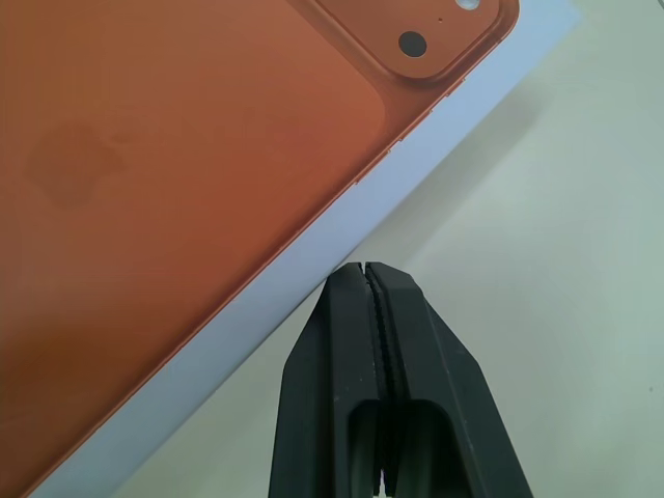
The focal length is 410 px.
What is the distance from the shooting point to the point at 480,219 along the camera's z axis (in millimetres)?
144

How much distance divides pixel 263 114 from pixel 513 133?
99mm

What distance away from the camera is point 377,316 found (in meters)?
0.077

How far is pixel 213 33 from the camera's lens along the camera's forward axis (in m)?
0.102

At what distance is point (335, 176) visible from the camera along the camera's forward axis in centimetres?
10.1

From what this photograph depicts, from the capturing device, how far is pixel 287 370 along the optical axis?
0.215 feet

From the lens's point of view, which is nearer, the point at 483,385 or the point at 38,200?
the point at 483,385

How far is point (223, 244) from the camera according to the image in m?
0.095

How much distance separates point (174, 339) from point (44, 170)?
0.158ft

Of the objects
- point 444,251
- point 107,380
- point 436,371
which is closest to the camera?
point 436,371

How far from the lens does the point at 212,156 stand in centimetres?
9.8

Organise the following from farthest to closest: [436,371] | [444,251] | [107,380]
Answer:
[444,251] > [107,380] > [436,371]

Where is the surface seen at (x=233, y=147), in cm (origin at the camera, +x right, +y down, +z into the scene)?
(-2.2, -2.5, 9.9)

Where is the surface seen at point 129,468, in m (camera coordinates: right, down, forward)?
(-0.038, 0.042, 0.077)

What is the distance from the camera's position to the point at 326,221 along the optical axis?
0.089m

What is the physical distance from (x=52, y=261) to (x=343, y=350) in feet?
0.222

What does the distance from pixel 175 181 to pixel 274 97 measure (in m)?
0.032

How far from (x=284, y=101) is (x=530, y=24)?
0.215 feet

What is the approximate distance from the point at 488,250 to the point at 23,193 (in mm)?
135

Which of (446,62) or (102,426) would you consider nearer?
(102,426)

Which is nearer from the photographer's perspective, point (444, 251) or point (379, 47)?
point (379, 47)

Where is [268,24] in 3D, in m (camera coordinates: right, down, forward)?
(-0.015, -0.058, 0.104)

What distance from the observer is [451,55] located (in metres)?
0.103
